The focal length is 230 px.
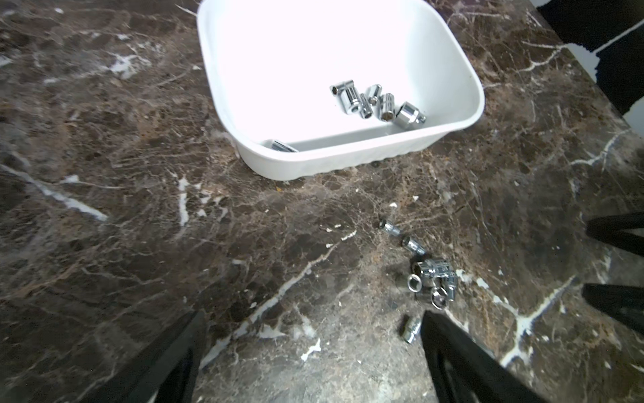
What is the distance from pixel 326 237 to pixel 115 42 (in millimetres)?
273

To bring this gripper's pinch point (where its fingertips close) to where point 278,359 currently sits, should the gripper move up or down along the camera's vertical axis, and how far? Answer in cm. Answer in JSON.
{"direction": "down", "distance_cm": 6.2}

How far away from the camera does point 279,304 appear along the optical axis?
0.178 meters

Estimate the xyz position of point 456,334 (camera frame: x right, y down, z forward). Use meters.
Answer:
(0.050, 0.046, 0.080)

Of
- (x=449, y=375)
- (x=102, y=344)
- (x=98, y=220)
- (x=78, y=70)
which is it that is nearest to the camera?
(x=449, y=375)

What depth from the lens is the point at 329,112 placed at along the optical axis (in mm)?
244

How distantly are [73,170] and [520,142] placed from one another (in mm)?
491

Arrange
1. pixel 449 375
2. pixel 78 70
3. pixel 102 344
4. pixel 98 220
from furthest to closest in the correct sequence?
pixel 78 70 → pixel 98 220 → pixel 102 344 → pixel 449 375

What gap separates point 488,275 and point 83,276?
346 mm

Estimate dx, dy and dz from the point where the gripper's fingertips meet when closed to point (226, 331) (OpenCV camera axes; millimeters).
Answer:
(-66, 42, 69)

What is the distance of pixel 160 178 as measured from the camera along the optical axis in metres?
0.190

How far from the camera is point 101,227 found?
0.169 metres

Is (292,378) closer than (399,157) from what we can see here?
Yes

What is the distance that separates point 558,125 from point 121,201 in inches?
21.82

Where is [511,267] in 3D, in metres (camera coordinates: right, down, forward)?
(0.206, 0.071, 0.239)

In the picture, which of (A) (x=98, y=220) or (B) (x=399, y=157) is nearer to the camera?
(A) (x=98, y=220)

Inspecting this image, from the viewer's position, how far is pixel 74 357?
14.2 cm

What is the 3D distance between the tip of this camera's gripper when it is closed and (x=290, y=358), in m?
0.097

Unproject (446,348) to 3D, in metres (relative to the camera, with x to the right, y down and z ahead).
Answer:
(0.048, 0.052, 0.083)

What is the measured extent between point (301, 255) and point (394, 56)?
23.6 centimetres

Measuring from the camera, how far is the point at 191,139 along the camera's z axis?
0.206 meters

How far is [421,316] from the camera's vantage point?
199 millimetres

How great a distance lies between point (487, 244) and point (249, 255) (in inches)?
9.64

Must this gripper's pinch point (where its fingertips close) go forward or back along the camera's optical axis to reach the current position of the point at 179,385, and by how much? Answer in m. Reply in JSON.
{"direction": "back", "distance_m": 0.022}

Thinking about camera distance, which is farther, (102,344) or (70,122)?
(70,122)

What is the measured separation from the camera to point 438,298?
0.196 meters

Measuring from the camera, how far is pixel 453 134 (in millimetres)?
287
